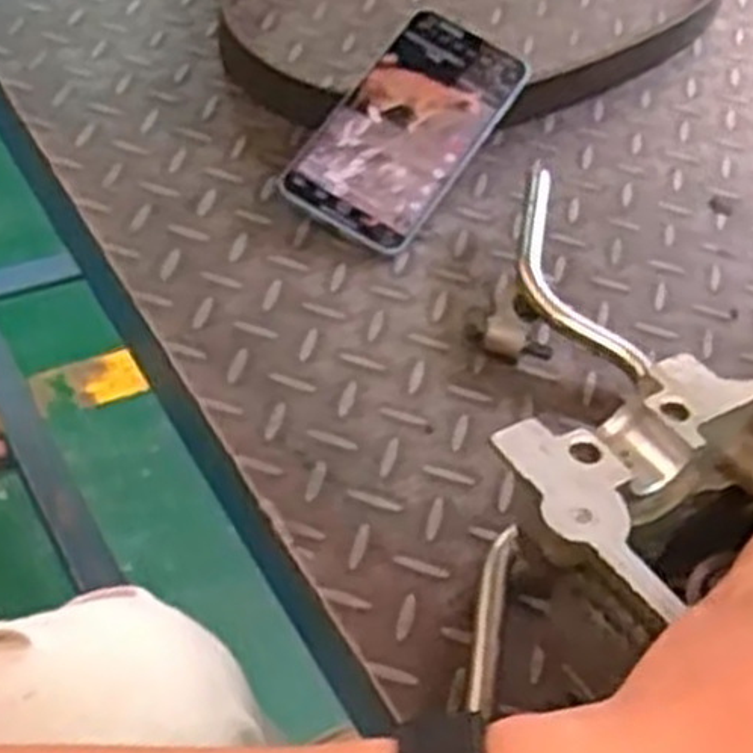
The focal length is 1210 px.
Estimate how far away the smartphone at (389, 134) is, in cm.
68.0
